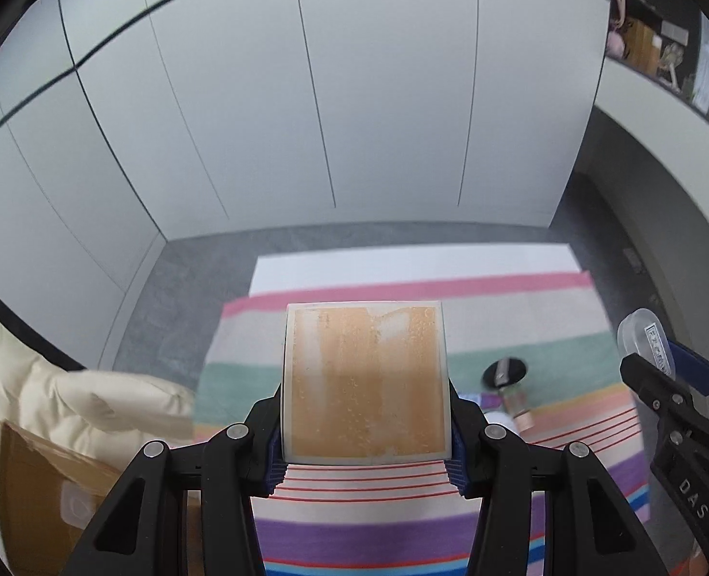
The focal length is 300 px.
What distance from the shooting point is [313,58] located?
0.654 m

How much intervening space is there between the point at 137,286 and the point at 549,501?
58.45 inches

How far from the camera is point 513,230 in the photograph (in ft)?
3.575

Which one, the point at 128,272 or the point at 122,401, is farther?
the point at 128,272

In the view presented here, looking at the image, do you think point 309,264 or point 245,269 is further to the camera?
point 245,269

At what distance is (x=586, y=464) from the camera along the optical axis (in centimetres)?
5.1

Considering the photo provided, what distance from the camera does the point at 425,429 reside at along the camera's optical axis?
0.078m

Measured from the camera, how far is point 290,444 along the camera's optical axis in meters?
0.078

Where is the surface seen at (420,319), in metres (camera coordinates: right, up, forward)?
(0.021, -0.010, 0.090)

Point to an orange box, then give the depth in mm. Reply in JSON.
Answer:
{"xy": [366, 384], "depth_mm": 84}

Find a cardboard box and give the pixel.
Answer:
(42, 486)

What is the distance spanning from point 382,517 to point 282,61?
3.365 feet

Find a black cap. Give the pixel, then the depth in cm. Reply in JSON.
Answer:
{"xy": [509, 379], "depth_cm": 28.5}

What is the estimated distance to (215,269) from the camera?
44.56 inches

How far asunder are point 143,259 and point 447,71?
142.6cm

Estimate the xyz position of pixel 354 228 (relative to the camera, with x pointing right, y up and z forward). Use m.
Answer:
(-0.002, 0.239, 1.170)

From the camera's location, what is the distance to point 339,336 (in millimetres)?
89

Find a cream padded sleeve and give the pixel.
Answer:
(77, 398)

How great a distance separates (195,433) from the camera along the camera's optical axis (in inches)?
11.80

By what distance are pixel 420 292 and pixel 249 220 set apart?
999 millimetres

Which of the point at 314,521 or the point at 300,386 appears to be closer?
the point at 300,386
